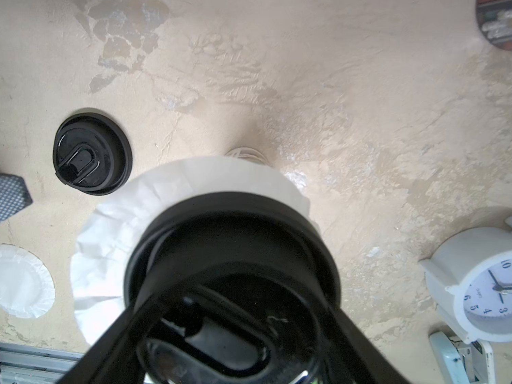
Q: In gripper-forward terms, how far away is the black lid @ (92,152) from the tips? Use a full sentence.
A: Along where the gripper points, the separation between its tips and the black lid @ (92,152) is 174 millimeters.
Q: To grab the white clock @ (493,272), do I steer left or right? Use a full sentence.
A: Measured against the claw, the white clock @ (493,272) lies right.
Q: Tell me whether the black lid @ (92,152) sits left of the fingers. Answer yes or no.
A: yes
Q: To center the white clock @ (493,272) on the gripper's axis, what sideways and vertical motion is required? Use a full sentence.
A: The sideways and vertical offset from the gripper's axis to the white clock @ (493,272) is 270 millimeters to the right and 101 millimeters down.
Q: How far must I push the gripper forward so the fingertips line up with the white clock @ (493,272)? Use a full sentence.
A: Moving straight along its axis, the tool tip reaches the level of the white clock @ (493,272) after 112 millimeters.
